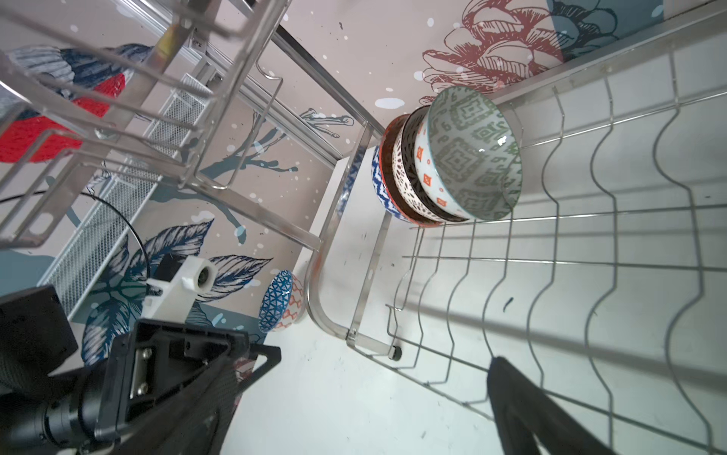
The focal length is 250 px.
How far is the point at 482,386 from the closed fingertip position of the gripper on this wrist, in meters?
0.20

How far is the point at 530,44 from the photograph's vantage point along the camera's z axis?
0.35m

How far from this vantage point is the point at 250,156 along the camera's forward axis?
2.096 ft

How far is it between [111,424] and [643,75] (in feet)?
1.67

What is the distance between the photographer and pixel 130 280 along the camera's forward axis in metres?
0.49

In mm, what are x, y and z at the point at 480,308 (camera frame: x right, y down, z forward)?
(124, 83, 268)

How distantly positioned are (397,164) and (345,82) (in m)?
0.37

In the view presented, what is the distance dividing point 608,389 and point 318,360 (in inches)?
14.11

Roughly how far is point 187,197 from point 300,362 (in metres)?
0.41

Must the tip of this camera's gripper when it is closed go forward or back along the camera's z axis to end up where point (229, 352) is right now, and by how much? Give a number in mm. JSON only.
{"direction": "forward", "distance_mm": 100}

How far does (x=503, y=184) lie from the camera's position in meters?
0.26

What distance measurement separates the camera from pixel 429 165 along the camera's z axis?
208 millimetres

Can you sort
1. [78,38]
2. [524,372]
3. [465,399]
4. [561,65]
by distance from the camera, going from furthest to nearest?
[78,38] → [561,65] → [465,399] → [524,372]

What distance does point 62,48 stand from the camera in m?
0.45

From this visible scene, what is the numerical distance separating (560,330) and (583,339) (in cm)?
1.5

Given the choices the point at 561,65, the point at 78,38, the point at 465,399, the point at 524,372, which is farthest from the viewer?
the point at 78,38

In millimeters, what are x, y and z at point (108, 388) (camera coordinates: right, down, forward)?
(-175, 105, 175)

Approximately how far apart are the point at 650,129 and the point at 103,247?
74.9 centimetres

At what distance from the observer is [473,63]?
0.40m

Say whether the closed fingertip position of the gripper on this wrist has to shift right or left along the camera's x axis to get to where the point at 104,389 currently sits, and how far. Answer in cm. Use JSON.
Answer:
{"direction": "left", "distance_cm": 17.6}

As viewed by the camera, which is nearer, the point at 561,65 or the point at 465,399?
the point at 465,399

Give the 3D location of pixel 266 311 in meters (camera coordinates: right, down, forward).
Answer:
(-0.200, 0.171, 0.532)

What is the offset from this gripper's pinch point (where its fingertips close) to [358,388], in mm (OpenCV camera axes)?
(-5, 154, 245)

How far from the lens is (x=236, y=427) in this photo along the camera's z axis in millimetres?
513

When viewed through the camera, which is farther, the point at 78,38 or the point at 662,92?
the point at 78,38

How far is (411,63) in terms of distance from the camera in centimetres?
43.8
